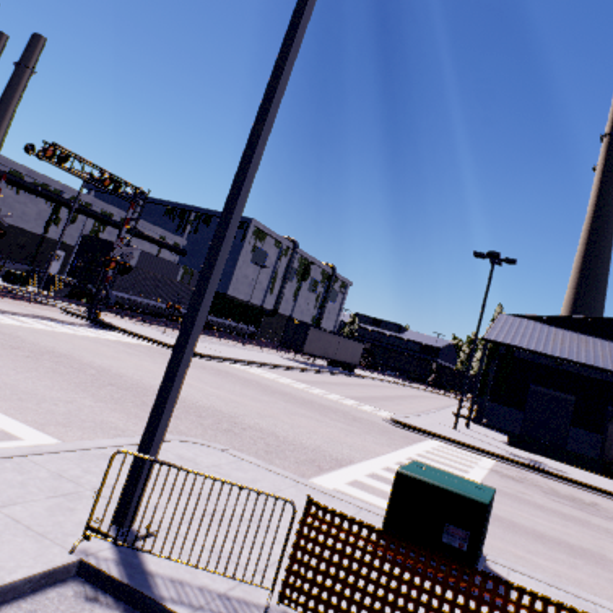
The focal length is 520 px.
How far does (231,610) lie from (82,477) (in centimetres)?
327

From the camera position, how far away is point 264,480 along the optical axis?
9654 mm

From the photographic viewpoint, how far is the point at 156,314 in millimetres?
53072

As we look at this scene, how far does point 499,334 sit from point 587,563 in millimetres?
22713

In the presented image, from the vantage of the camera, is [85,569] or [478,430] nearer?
[85,569]

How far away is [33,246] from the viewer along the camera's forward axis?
57.6 meters

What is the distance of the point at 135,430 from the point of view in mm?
11803

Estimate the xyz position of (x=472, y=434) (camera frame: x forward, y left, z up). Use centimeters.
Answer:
(2823, -908, -677)

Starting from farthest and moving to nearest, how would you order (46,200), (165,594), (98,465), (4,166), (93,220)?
(93,220) → (46,200) → (4,166) → (98,465) → (165,594)

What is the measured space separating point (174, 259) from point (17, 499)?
7171 centimetres

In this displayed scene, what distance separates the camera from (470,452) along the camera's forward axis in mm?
22984

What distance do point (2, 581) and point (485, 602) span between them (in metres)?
4.06

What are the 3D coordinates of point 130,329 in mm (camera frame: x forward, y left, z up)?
(33829, 10483, -1126)

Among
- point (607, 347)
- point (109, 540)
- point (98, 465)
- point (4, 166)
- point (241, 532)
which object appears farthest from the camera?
point (4, 166)

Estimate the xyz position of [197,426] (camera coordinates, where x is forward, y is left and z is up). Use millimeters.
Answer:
(13661, 2556, -2837)

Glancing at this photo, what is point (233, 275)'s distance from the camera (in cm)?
7149

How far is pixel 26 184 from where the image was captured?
53.2 metres

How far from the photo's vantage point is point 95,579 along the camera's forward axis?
5457mm

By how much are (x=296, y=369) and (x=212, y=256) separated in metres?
36.8

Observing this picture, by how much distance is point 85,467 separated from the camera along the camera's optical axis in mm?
8004

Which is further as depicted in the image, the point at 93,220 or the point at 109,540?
the point at 93,220

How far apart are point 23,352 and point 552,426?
31.3m
